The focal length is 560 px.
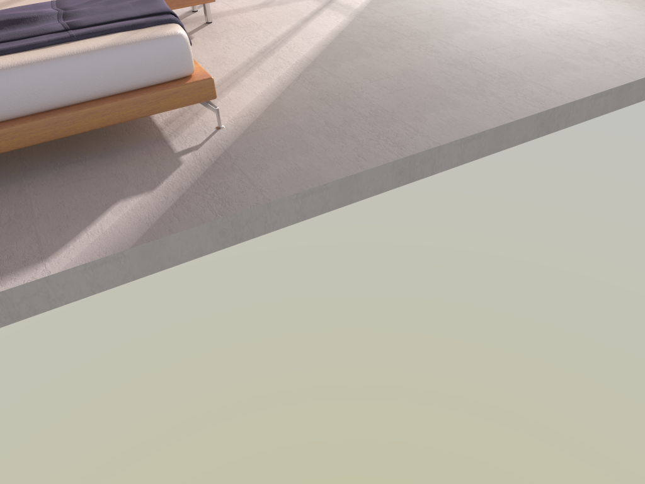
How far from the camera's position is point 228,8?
5.15 m

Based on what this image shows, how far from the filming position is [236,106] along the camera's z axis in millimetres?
3491

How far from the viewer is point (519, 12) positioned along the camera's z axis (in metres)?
4.65

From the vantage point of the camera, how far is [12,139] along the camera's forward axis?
2.76m

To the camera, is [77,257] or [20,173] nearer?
[77,257]

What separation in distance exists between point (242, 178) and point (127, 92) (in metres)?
0.80

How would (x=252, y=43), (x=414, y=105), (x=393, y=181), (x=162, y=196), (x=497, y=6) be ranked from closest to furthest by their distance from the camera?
(x=162, y=196), (x=393, y=181), (x=414, y=105), (x=252, y=43), (x=497, y=6)

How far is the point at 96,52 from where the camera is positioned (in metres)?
2.78

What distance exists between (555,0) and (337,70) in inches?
92.5

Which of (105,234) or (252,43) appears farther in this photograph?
(252,43)

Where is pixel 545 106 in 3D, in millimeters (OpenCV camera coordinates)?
(1311, -794, 3281)

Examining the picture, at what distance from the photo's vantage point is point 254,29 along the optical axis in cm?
463

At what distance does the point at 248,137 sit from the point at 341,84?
870 millimetres

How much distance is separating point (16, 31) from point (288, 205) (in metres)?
1.72

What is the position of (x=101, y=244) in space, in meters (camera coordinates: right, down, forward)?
(-0.97, 0.01, 2.45)

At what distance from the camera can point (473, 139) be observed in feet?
10.1

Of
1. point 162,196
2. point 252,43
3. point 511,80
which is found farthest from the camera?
point 252,43

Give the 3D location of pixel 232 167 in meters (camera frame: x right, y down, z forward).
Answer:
(-0.47, -0.39, 2.91)

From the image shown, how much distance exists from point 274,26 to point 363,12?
0.79m

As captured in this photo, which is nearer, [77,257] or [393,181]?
[77,257]

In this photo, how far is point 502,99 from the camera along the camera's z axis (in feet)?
11.1

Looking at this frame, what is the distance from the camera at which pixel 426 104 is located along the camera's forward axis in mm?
3377

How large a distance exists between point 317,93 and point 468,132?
1.04 meters
